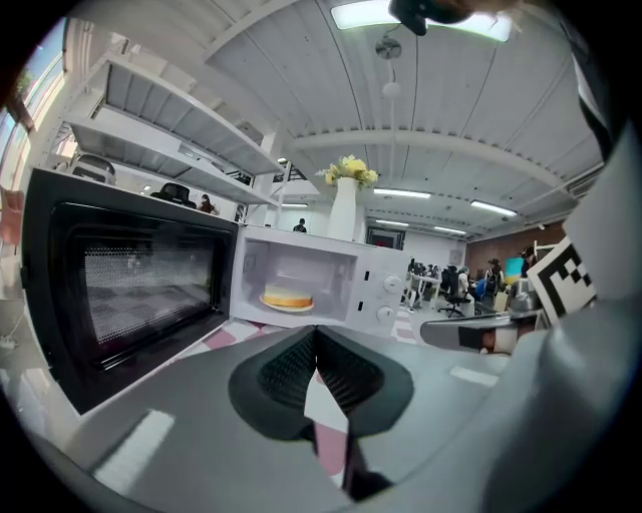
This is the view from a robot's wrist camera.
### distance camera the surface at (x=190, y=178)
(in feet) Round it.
3 feet

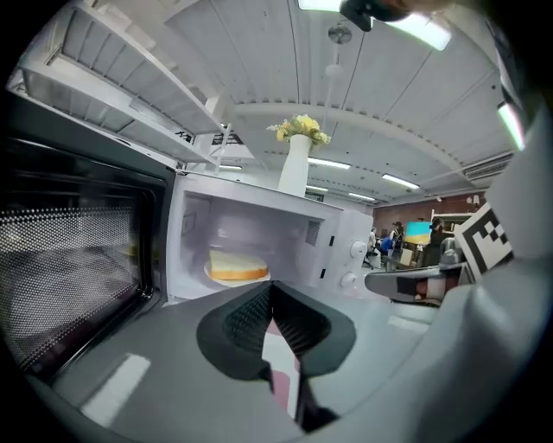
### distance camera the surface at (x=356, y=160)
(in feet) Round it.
10 feet

